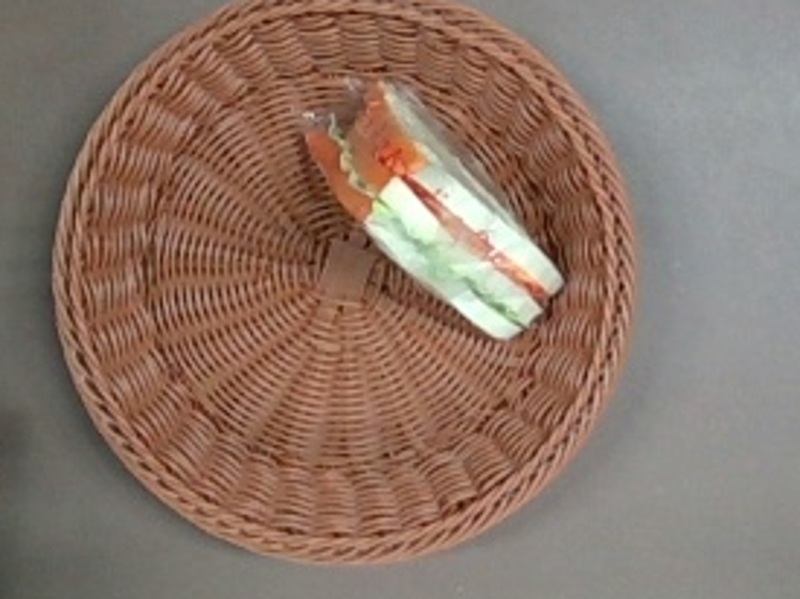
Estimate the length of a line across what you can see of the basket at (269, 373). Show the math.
Actual size ≈ 29.3 cm
Opposite edges: (53, 273), (635, 273)
Size in pixels = 635 − 53 = 582 px
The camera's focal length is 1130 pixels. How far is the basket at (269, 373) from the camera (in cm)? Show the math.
Depth = focal length × actual size ÷ size in pixels = 1130 × 29.3 ÷ 582 = 56.9 cm
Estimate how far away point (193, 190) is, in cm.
59.9
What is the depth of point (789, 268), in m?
0.627
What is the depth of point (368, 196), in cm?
50.3
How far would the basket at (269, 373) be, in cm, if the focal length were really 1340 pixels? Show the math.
Depth = focal length × actual size ÷ size in pixels = 1340 × 29.3 ÷ 582 = 67.5 cm
